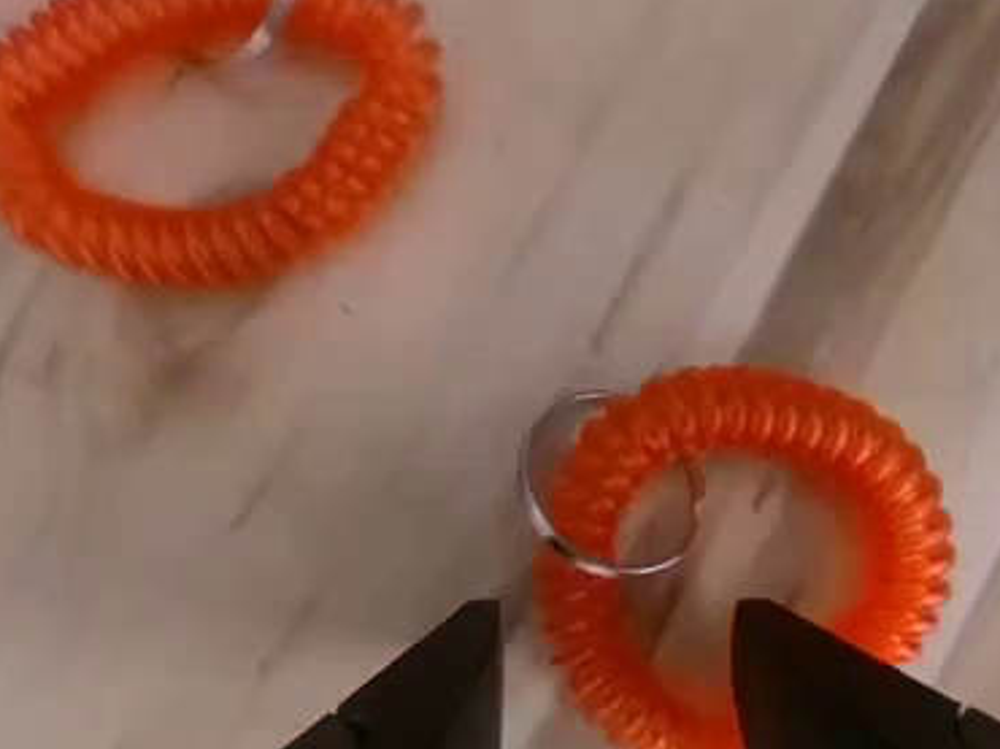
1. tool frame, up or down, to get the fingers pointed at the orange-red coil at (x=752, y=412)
Up.
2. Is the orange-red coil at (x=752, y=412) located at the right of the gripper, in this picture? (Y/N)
Y.
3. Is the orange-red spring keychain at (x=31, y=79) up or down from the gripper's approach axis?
Up.
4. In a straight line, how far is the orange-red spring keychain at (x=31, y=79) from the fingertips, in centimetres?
~10.1 centimetres.
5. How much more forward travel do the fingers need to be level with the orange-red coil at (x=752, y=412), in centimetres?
~1.2 centimetres.
